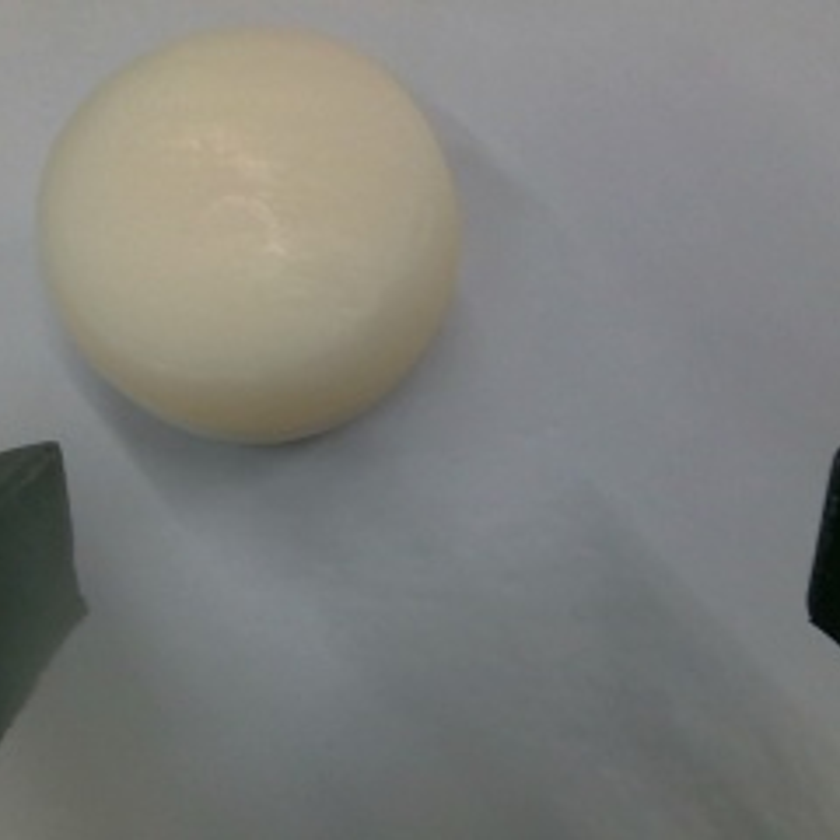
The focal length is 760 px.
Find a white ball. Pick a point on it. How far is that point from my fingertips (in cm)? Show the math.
Where the fingertips would meet: at (430, 463), depth: about 11.2 cm
White ball: at (250, 201), depth: about 11.2 cm
Ahead = object depth - fingertip depth = 11.2 - 11.2 = 0.0 cm
Right of the fingertips: about -2.6 cm
Down from the fingertips: about -3.9 cm
Distance = sqrt(ahead^2 + right^2 + down^2) = sqrt(0.0^2 + (-2.6)^2 + (-3.9)^2) = 4.7 cm
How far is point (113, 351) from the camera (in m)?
0.113
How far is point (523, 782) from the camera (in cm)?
12.5
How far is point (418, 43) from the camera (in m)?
0.162
